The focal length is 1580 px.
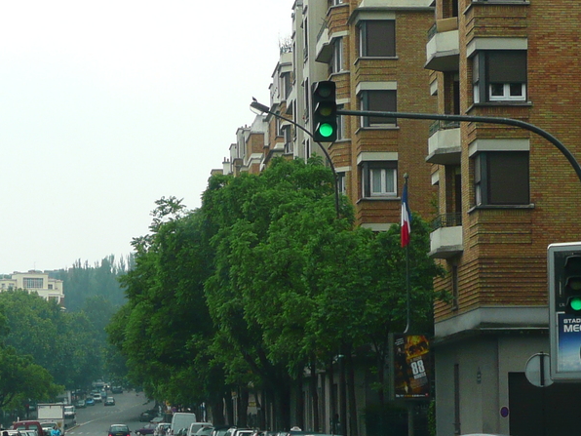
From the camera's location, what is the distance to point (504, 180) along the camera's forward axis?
46.0 meters

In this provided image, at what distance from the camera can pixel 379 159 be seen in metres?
66.4

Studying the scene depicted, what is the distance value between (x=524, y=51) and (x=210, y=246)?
3068cm

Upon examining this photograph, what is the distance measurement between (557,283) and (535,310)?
14477 mm

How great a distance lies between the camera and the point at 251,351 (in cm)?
7063

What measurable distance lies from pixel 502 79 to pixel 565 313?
1771 cm

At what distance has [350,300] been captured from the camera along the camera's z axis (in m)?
49.5

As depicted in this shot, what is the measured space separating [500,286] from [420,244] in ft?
18.2

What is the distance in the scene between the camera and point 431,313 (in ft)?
171

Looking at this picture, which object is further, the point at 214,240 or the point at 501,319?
the point at 214,240

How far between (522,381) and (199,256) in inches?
1252

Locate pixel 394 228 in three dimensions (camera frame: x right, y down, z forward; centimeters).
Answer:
(334, 35, 5066)

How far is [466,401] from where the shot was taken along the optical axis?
4927cm

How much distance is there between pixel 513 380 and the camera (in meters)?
45.9

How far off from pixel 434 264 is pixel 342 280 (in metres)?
3.18

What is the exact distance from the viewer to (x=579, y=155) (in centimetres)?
4616

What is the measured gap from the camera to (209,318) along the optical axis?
7815cm

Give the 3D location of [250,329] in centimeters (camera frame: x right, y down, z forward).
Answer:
(-167, 461, 6539)

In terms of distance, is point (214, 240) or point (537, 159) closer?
point (537, 159)

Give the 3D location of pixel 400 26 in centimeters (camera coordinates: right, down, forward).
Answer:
(466, -811, 6697)
